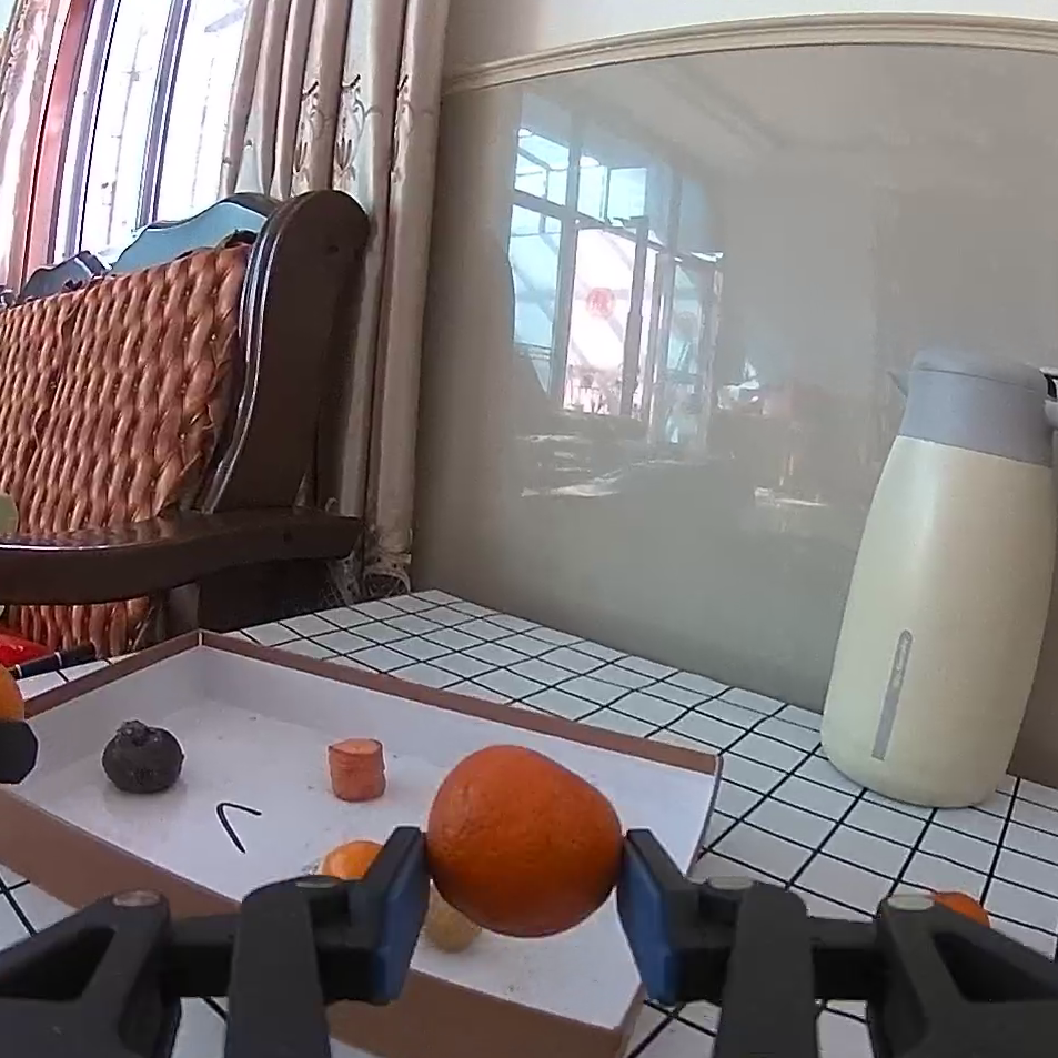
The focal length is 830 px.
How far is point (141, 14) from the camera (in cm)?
144.5
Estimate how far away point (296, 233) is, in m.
0.707
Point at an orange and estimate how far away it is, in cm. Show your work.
Location: (522, 842)
Endpoints: (478, 924), (563, 767)
Apparent size = √((563 - 478)² + (924 - 767)²) = 179 px
True size ≈ 3.1 cm
Distance from the camera = focal length × true size / apparent size = 830 × 3.1 / 179 = 14.4 cm
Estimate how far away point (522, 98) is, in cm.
69.2
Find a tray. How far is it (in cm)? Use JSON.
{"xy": [251, 812], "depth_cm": 39.3}
